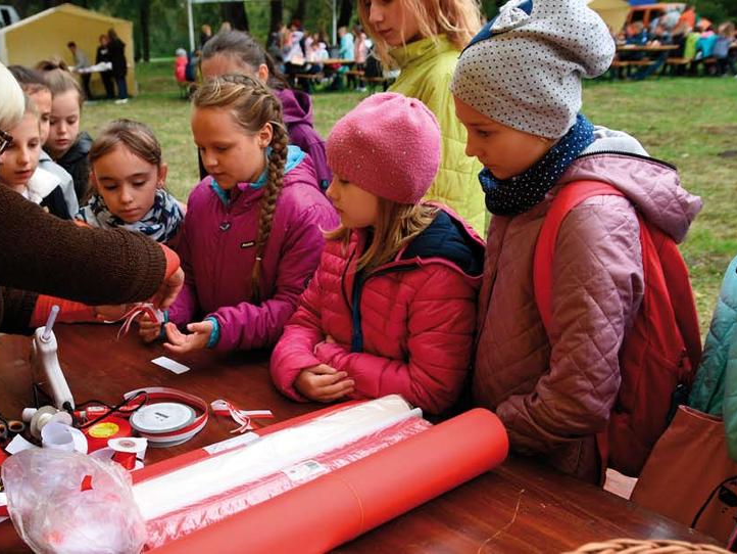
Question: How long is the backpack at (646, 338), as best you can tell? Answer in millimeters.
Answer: 418

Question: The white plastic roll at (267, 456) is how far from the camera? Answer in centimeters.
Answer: 117.7

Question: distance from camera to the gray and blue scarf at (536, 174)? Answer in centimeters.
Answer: 125.9

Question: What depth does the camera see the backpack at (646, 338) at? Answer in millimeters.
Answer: 1240

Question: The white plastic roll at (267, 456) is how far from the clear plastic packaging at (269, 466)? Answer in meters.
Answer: 0.022

